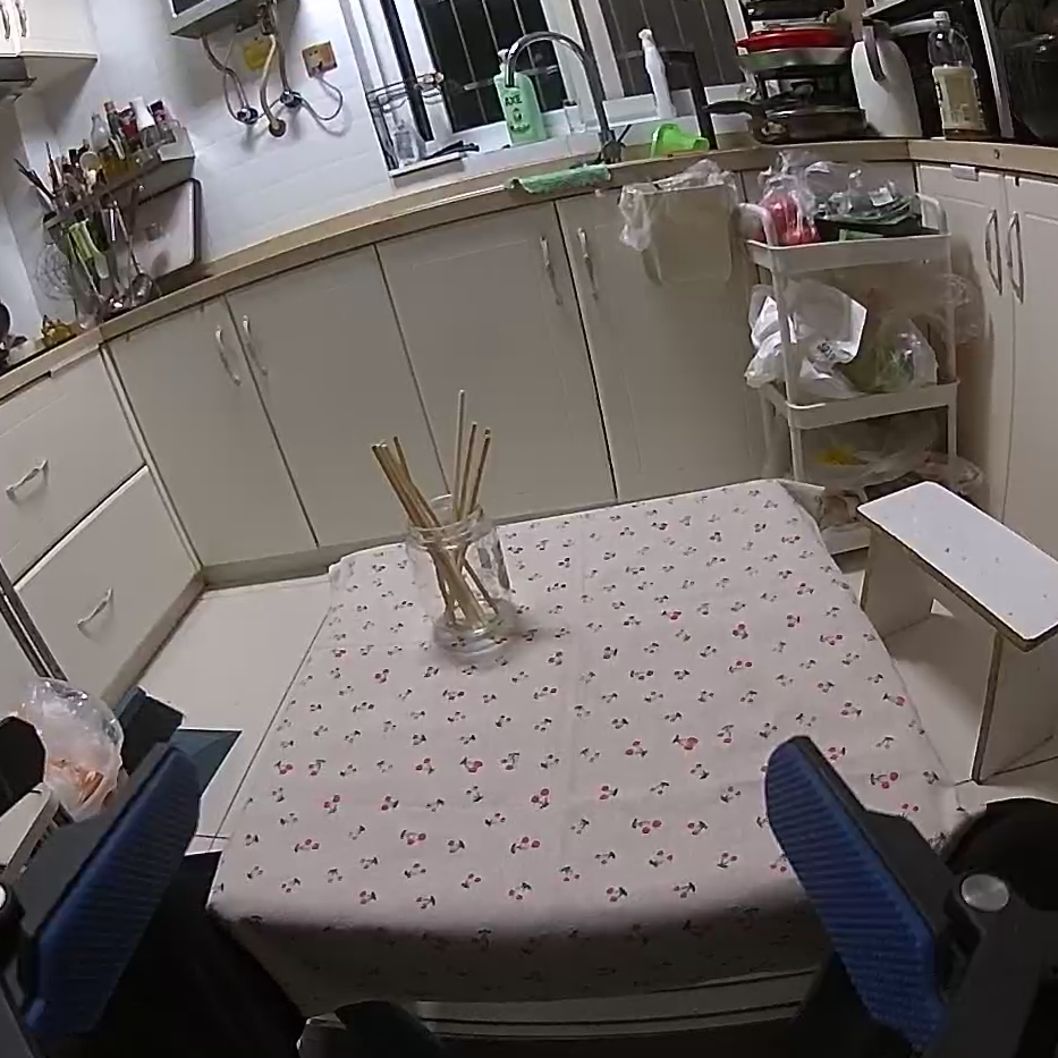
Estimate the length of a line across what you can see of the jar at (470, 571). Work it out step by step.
Real size ≈ 8.5 cm
Opposite edges: (414, 585), (505, 564)
Size in pixels = √((505 - 414)² + (585 - 564)²) = 93 px
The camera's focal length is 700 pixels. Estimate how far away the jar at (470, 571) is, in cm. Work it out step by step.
Distance = focal length × real size / size in pixels = 700 × 8.5 / 93 = 64.0 cm
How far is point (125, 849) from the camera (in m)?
0.087
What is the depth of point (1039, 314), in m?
0.763
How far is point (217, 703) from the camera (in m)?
1.381
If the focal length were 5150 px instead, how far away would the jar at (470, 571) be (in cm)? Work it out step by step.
Distance = focal length × real size / size in pixels = 5150 × 8.5 / 93 = 470.7 cm
